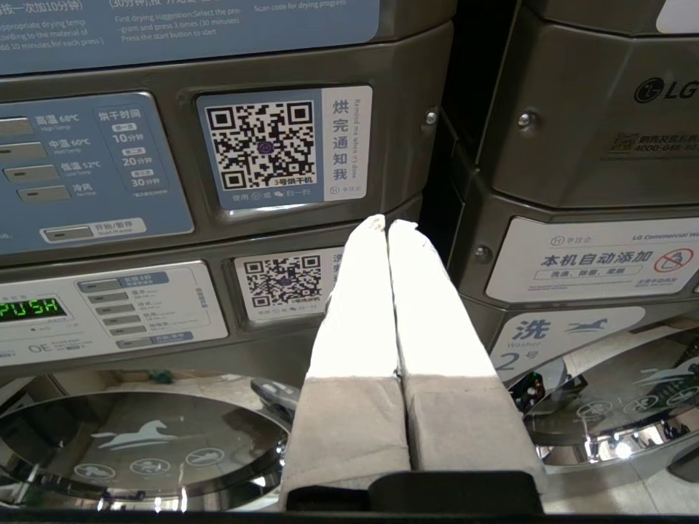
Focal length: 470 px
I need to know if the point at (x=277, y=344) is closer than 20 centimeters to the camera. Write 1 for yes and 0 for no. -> 0
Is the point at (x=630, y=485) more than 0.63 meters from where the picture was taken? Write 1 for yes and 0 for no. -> 1
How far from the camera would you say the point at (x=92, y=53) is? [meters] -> 0.23 meters
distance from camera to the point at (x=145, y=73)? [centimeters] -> 24 centimeters
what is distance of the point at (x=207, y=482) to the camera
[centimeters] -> 74 centimeters
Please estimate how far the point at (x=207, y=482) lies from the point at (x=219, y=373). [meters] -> 0.33 meters
